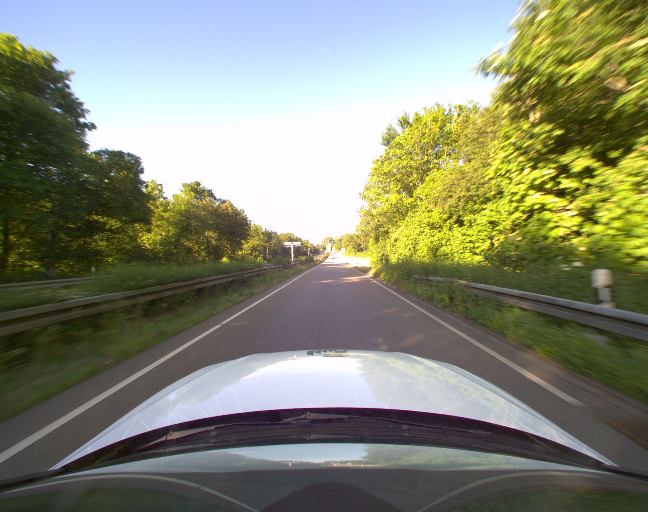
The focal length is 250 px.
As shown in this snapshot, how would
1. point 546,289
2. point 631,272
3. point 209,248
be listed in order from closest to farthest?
point 631,272 < point 546,289 < point 209,248

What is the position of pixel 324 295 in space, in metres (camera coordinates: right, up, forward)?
(-0.01, -1.53, 9.85)

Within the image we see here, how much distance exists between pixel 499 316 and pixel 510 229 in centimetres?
572

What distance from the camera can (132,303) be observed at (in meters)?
5.12

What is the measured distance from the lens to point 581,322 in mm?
3582

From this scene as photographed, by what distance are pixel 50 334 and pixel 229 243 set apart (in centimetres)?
3270

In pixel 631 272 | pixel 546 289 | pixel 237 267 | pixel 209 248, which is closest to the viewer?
pixel 631 272

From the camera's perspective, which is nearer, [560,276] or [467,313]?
[560,276]

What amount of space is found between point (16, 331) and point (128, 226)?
22171 mm

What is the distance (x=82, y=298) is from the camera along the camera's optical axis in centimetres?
420

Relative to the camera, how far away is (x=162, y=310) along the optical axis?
241 inches

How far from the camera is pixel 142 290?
5443 mm

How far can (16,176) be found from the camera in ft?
31.8

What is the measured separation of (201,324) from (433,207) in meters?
13.8

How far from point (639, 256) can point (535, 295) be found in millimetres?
2191

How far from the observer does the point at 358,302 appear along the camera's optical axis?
8.51 m

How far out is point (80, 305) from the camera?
412cm

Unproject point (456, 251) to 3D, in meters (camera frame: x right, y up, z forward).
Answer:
(5.96, 0.22, 11.41)

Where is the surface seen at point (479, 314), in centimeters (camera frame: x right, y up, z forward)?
(323, -120, 526)

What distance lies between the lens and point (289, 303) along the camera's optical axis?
27.2ft

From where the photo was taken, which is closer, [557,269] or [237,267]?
[557,269]

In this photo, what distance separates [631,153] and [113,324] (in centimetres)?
1023

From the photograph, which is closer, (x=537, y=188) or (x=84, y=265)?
(x=537, y=188)
